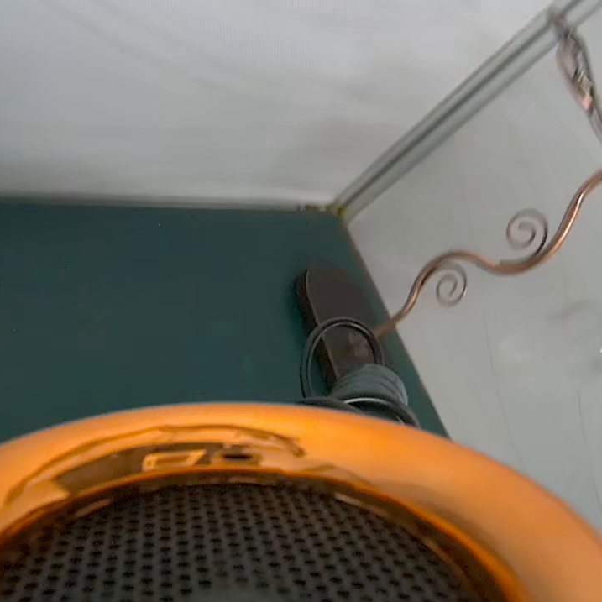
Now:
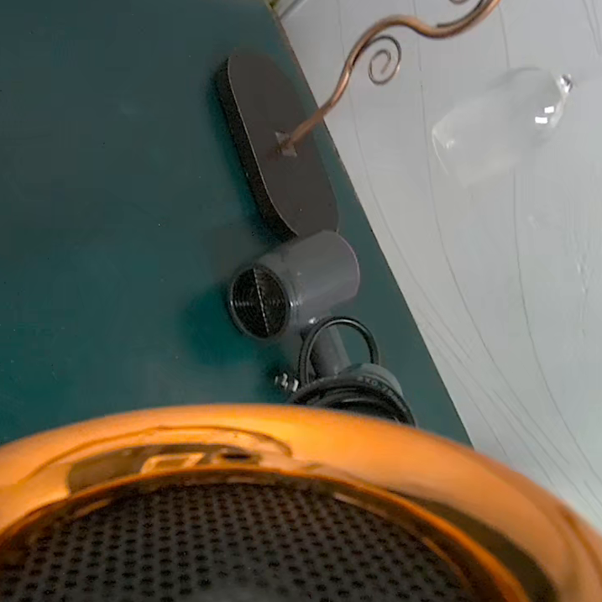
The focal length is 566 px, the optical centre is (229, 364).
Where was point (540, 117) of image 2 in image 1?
out of view
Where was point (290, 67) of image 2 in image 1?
[358, 272]
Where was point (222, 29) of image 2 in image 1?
[298, 244]
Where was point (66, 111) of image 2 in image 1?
[172, 337]
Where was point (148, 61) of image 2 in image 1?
[238, 282]
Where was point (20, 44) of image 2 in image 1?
[137, 283]
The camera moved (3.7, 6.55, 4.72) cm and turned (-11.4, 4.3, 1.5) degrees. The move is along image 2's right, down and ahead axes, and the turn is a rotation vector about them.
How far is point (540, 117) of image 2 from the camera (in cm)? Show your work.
Match in image 1: out of view, so can't triangulate
Estimated depth ≈ 45.1 cm
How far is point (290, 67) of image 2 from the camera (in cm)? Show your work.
Match in image 1: (358, 272)
Lens distortion: small, but non-square pixels can throw off triangulation
Estimated depth ≈ 69.9 cm
